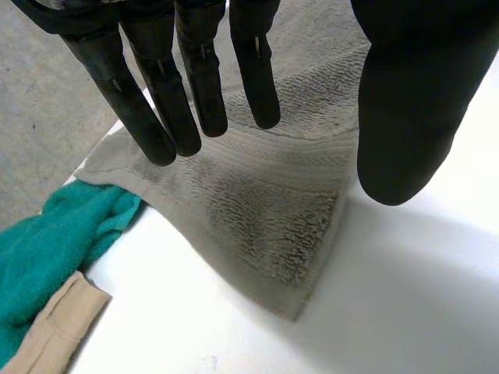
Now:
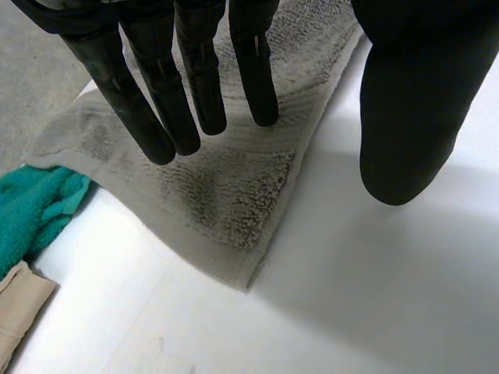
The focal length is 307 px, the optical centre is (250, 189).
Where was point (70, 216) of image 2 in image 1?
[120, 231]
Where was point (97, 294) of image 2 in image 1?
[148, 309]
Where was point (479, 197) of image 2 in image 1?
out of view
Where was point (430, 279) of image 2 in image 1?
[476, 320]
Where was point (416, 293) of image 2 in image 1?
[462, 333]
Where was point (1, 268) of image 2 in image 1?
[60, 277]
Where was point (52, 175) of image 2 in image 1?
[106, 193]
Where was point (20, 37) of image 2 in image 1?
[78, 62]
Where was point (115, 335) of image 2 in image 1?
[165, 349]
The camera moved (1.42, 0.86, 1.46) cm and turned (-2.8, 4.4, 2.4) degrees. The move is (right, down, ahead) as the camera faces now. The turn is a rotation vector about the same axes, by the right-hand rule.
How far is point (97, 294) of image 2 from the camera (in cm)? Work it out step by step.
In image 1: (148, 309)
Lens distortion: small
With the camera's turn undone = (148, 309) rotated by (2.8, -4.4, -2.4) degrees = (128, 300)
Shift in x = 128 - 97 = 31 px
Pixels from centre = 128 - 250 = -122 px
Depth = (focal length * move right - pixels from centre * move ahead) / shift = (307 * 1.42 - (-122) * 1.46) / 31 = (435.94 - (-178.12)) / 31 = 614.06 / 31 = 19.8 cm
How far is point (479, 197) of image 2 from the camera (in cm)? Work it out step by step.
In image 1: out of view, so can't triangulate
Estimated depth ~ 13.1 cm
